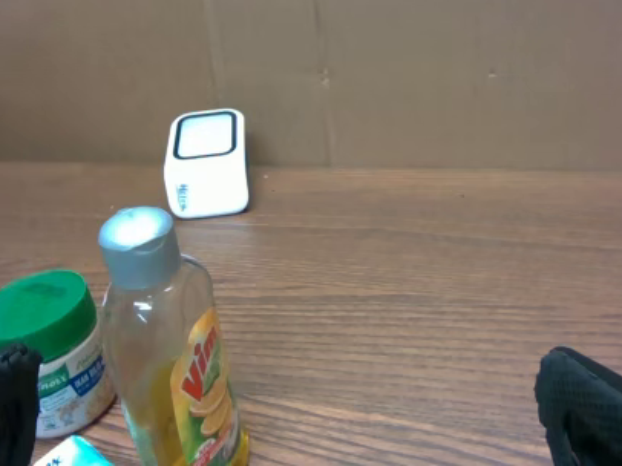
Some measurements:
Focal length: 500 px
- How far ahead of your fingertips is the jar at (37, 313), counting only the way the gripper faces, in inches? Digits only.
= 6.3
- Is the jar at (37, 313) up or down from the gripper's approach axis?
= down
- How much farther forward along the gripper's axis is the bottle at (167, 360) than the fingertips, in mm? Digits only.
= 93
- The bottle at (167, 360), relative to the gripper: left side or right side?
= left
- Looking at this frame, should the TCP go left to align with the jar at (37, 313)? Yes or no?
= Yes
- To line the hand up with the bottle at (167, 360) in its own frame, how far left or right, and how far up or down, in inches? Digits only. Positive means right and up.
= [-2.3, -3.4]
